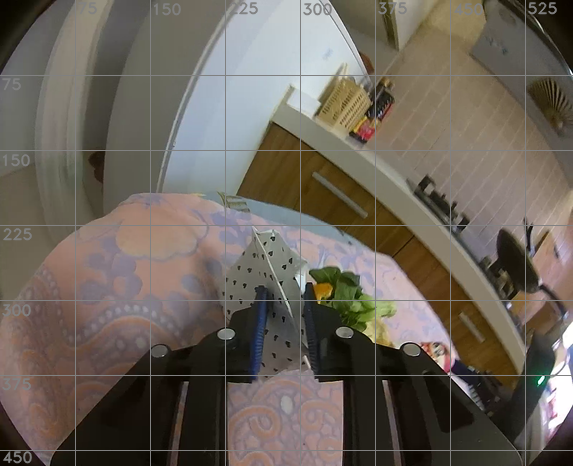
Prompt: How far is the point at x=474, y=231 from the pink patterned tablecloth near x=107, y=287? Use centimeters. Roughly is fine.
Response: 117 cm

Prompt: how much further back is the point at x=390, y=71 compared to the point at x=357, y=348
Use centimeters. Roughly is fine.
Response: 62 cm

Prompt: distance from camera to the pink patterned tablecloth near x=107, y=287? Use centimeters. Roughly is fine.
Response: 11 cm

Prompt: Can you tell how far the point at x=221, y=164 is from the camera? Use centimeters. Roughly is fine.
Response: 41 cm

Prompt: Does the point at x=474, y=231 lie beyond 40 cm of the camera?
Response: Yes

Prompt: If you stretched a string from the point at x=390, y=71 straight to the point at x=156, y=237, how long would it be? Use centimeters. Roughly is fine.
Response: 106 cm

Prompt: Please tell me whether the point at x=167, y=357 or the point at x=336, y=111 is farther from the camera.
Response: The point at x=336, y=111

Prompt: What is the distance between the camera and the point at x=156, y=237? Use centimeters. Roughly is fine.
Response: 16 cm

